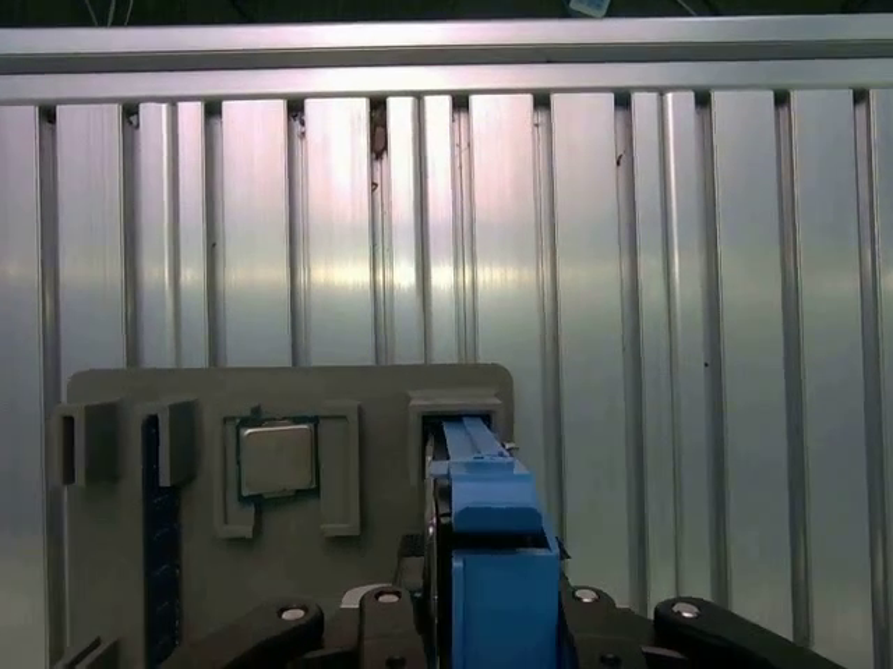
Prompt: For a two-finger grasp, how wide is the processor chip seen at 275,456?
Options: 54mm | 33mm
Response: 33mm

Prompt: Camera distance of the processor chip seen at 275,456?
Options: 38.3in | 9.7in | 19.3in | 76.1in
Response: 9.7in

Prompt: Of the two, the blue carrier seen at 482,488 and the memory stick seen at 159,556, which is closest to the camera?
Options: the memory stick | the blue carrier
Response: the blue carrier

